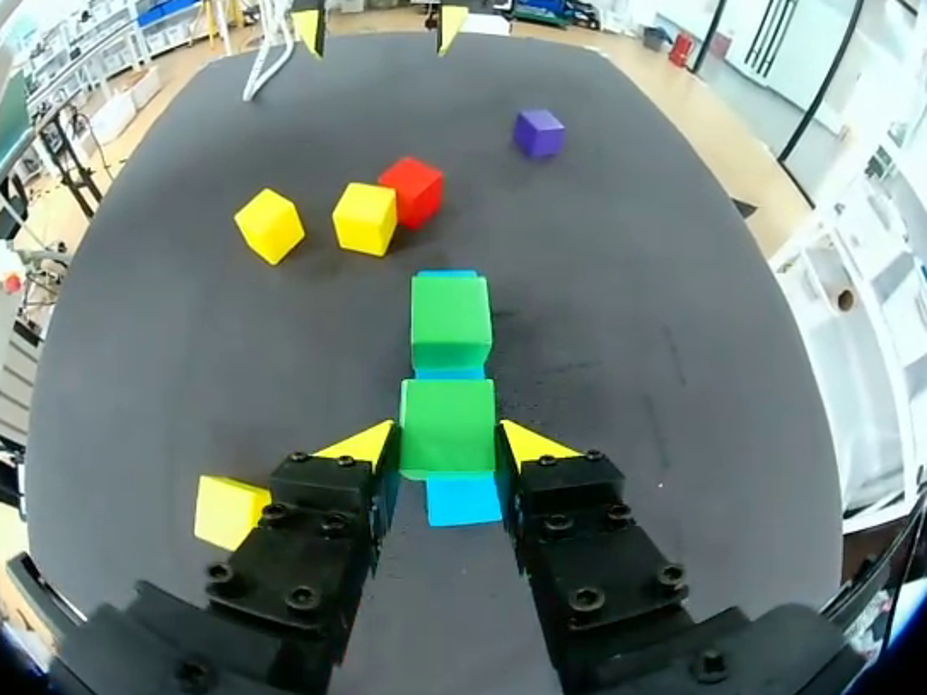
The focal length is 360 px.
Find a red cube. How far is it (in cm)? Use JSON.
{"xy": [417, 183], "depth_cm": 21.5}
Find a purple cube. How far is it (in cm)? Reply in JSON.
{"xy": [538, 132], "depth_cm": 26.6}
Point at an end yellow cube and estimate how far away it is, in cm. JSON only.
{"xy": [231, 504], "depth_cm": 10.9}
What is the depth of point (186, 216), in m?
0.22
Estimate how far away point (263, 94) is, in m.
0.32
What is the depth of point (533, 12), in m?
2.87
